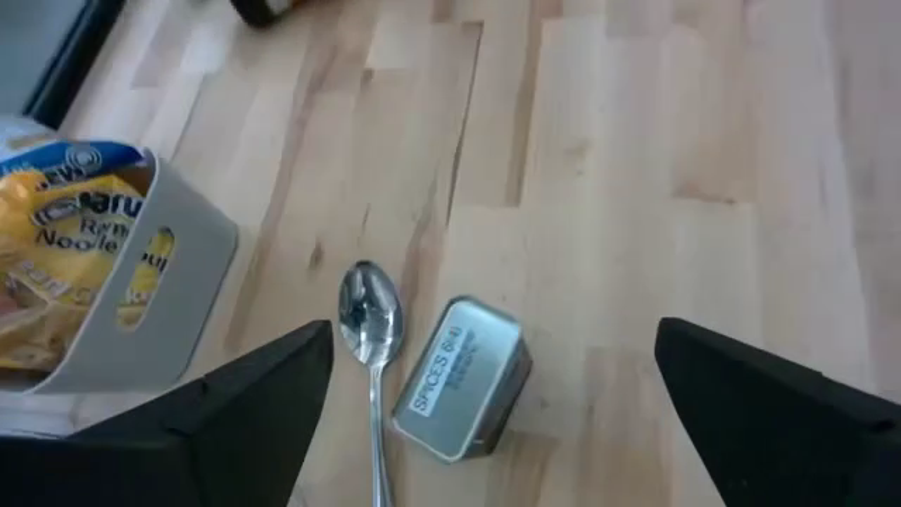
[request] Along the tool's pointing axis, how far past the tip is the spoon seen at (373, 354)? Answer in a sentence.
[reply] Projected onto the approach axis, the distance from the fingertips to the spoon seen at (373, 354) comes to 4.9 inches.
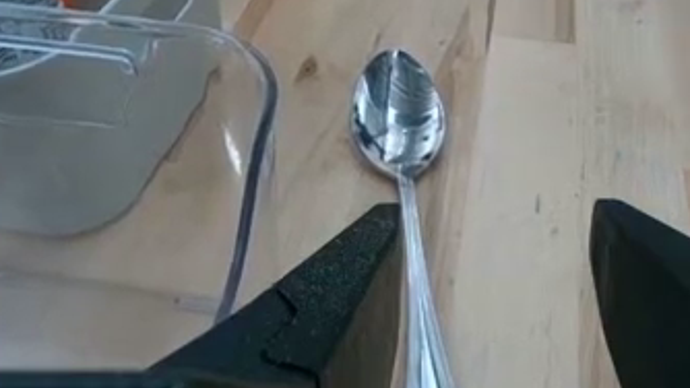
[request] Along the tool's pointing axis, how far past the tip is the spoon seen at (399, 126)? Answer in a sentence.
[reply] Projected onto the approach axis, the distance from the fingertips to the spoon seen at (399, 126) comes to 6.1 inches.
